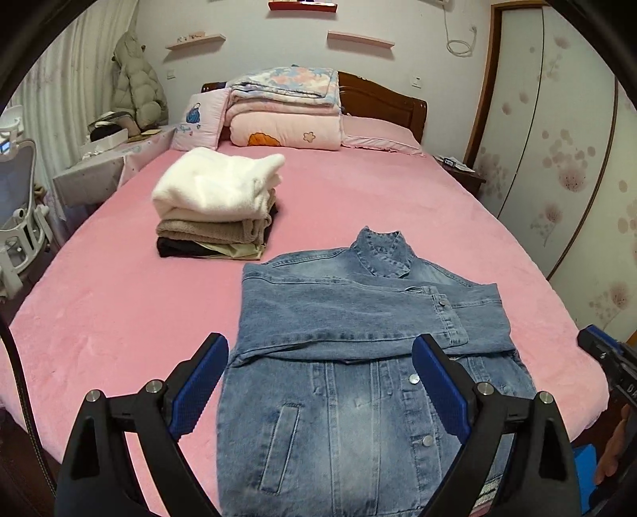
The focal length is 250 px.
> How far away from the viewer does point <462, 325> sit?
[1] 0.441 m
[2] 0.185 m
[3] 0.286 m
[1]
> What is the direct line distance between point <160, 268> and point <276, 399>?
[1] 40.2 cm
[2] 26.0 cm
[1]
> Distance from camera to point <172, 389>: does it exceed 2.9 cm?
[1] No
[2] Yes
[2]
